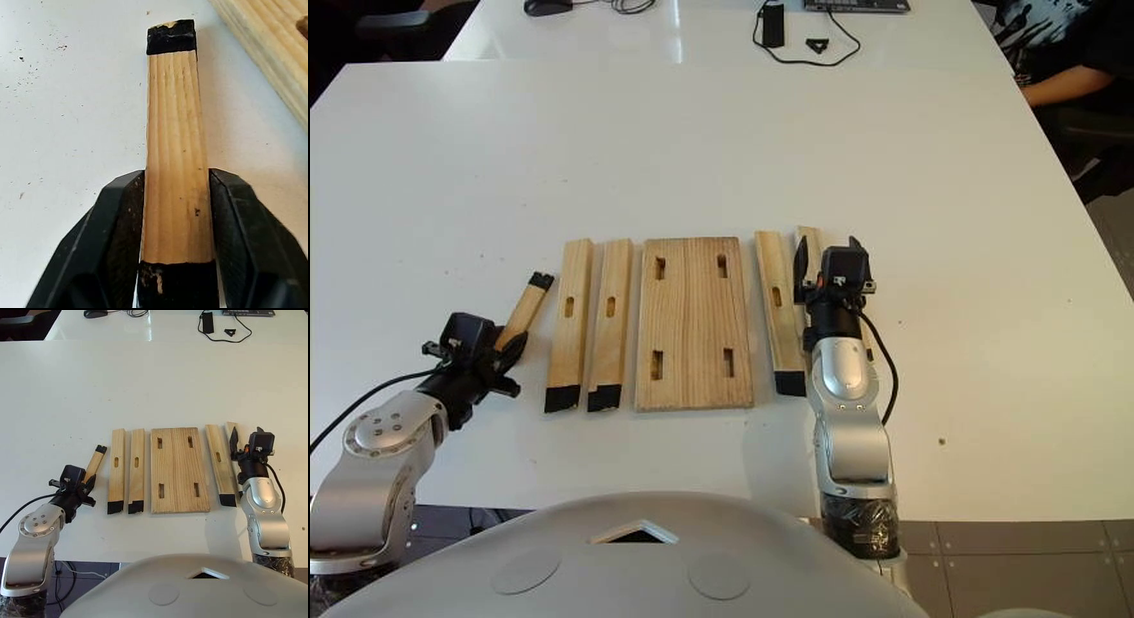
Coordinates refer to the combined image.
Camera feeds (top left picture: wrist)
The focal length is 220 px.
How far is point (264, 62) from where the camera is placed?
10.6 cm

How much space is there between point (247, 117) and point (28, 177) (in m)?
0.120

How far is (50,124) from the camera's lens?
0.441ft

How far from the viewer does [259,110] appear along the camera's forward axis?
0.107m

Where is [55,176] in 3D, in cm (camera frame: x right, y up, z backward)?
(-5.2, -1.2, -11.9)

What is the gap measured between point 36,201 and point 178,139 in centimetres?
8.0

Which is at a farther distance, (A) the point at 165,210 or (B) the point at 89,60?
(B) the point at 89,60

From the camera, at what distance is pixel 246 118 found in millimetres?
107

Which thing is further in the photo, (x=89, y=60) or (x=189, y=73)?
(x=89, y=60)

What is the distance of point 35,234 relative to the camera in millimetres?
108

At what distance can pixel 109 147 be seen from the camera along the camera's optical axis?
0.390 feet

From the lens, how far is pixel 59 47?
0.161m

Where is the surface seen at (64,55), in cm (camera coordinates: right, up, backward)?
(-6.1, 6.7, -15.6)

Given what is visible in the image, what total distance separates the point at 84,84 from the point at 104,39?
38 millimetres

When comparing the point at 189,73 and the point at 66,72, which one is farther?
the point at 66,72

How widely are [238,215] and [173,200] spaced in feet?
0.100

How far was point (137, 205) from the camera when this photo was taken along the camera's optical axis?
0.274 ft
